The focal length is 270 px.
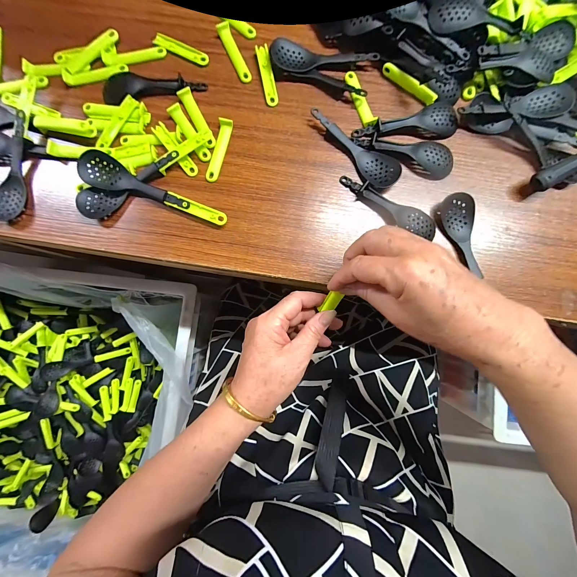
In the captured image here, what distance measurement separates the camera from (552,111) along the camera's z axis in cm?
31.5

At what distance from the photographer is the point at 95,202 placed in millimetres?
319

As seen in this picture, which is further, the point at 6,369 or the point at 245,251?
the point at 6,369

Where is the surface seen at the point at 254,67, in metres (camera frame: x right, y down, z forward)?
(-0.043, -0.279, 0.336)

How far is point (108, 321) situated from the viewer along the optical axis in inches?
26.00

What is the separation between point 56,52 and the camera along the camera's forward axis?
33.6 centimetres

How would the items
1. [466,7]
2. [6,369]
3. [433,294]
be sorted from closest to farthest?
1. [433,294]
2. [466,7]
3. [6,369]

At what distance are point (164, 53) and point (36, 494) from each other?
0.977m

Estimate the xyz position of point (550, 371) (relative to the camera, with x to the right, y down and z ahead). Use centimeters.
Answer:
(18.6, 5.9, 18.8)

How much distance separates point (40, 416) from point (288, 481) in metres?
0.615

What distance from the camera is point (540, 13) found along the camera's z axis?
1.017 ft

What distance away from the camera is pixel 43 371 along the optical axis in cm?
60.2

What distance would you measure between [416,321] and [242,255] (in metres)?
0.199

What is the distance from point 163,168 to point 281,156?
143mm

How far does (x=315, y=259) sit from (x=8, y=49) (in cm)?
49.4

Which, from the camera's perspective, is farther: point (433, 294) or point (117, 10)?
point (117, 10)

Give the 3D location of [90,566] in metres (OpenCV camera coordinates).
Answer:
(-0.169, 0.237, 0.226)

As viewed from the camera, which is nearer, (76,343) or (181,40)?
(181,40)

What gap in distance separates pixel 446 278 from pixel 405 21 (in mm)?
320

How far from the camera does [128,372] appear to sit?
628 mm

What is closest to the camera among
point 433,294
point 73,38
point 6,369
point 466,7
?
point 433,294

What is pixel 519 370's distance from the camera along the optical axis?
0.190m

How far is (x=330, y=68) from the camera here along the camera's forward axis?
1.097ft
